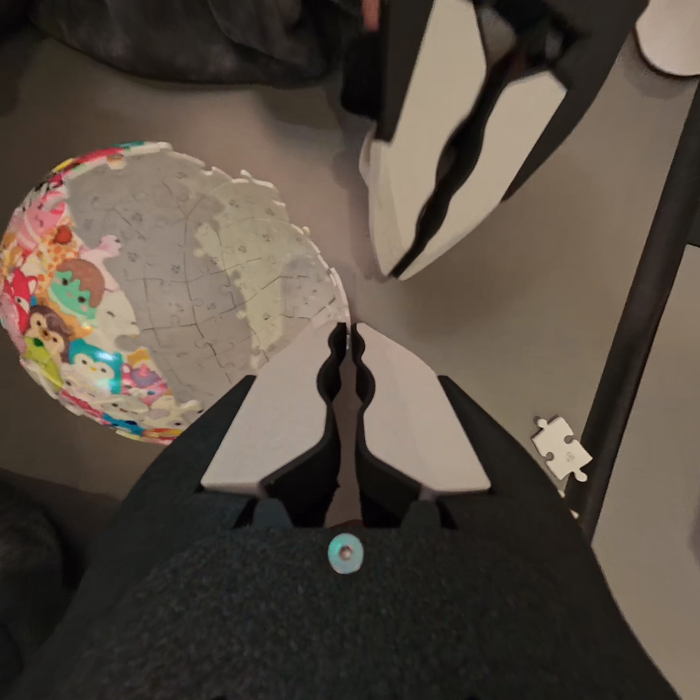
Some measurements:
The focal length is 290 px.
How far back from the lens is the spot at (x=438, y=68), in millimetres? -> 98 millimetres
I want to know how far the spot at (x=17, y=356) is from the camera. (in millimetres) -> 220 millimetres
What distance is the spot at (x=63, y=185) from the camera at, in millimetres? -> 84 millimetres
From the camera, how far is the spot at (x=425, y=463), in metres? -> 0.068 metres
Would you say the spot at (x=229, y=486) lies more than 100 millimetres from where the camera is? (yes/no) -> No
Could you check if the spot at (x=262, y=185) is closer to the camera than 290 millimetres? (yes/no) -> Yes
